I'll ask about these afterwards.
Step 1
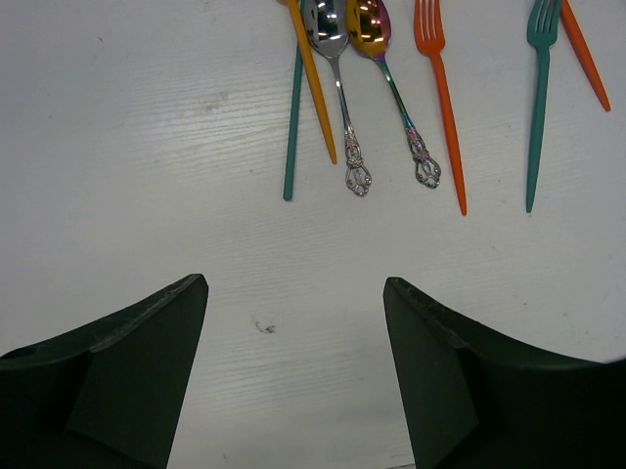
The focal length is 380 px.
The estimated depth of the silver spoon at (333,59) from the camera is 30 centimetres.
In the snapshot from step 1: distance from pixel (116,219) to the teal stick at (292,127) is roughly 16 centimetres
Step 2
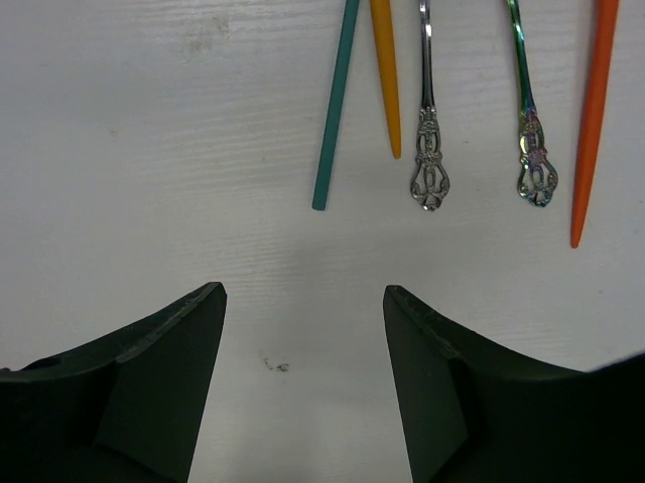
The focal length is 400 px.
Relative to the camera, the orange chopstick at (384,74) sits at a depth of 18 centimetres.
